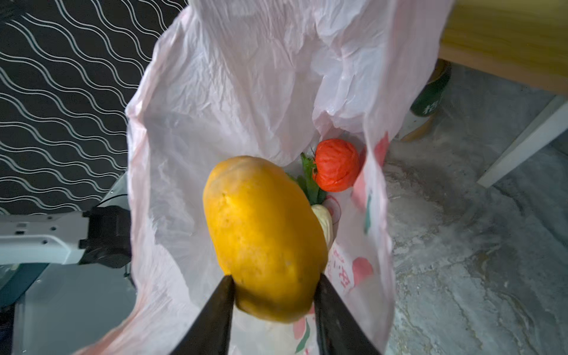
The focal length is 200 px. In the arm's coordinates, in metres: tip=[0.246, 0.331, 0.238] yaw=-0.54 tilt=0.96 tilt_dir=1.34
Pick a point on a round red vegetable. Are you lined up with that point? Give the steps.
Round red vegetable: pixel (336, 174)
Where the gripper would land if lowered vertically: (271, 285)
Error right in the picture ≈ 0.025 m
Error up in the picture ≈ 0.112 m
Picture right, in the arm's axes = (cos(yaw), sin(yaw)) = (cos(-0.54), sin(-0.54)) = (0.858, -0.514)
Picture up, in the arm's axes = (-sin(yaw), cos(yaw)) = (0.514, 0.858)
Move = error right × picture right + error up × picture up = 0.025 × (0.858, -0.514) + 0.112 × (0.514, 0.858) = (0.079, 0.083) m
Target = tip + move = (0.246, 0.331) + (0.079, 0.083) = (0.325, 0.414) m
Length of the move = √(0.079² + 0.083²) = 0.115 m
Lined up (within 0.02 m)? 0.115 ≥ 0.02, so no
